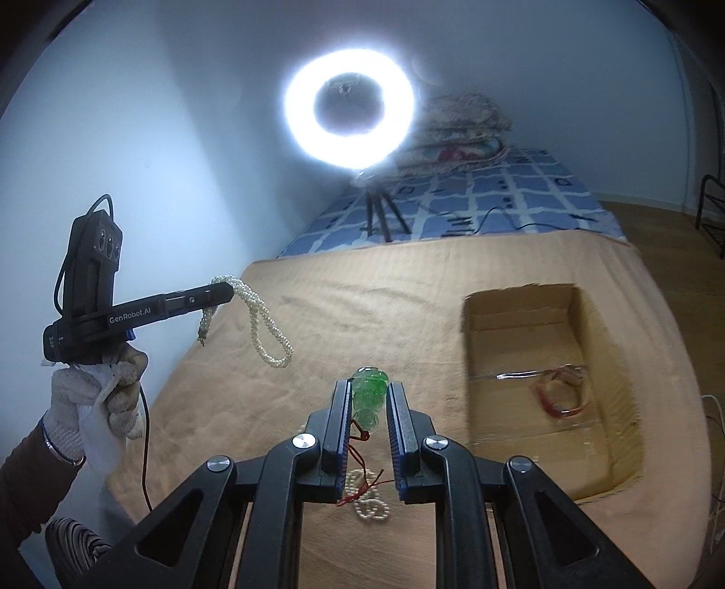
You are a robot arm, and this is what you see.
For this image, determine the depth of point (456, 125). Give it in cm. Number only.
83.1
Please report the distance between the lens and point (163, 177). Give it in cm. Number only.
48.8
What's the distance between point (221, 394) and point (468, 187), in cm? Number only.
92.8
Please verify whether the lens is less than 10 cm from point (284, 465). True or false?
True.
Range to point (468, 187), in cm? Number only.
83.5
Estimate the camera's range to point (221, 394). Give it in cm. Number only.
43.5
